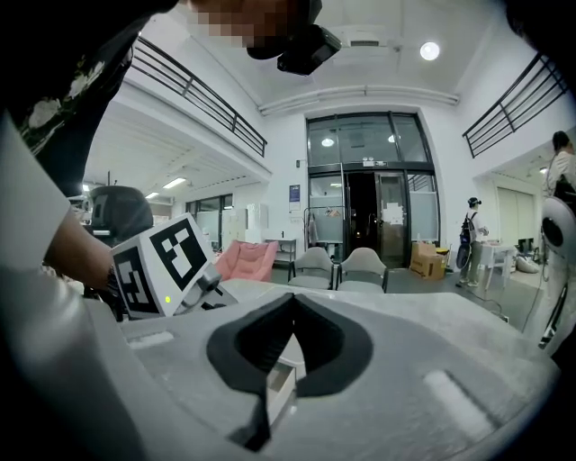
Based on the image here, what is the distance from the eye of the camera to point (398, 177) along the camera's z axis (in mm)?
3003

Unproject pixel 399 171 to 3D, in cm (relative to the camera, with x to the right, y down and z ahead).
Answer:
(291.5, -150.2, 297.3)

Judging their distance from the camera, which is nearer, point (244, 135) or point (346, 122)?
point (244, 135)

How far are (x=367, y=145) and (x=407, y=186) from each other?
160.8 centimetres

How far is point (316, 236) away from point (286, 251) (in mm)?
905

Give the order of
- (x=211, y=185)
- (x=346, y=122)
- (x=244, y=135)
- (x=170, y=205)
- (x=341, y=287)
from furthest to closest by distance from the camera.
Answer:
(x=170, y=205)
(x=211, y=185)
(x=346, y=122)
(x=244, y=135)
(x=341, y=287)

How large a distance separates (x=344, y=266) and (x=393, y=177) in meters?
3.20

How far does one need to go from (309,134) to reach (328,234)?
3179 millimetres

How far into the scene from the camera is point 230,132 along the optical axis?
225.4cm

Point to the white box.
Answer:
(281, 382)

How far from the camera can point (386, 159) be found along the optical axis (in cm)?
312.5

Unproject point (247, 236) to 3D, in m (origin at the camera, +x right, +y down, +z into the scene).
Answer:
(-1.253, 0.268, 3.684)

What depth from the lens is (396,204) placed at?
304.0cm

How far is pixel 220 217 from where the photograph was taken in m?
4.84

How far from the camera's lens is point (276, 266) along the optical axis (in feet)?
12.21

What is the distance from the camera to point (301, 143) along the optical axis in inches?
141.07

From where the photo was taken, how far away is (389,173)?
10.067 ft

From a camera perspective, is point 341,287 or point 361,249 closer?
point 341,287
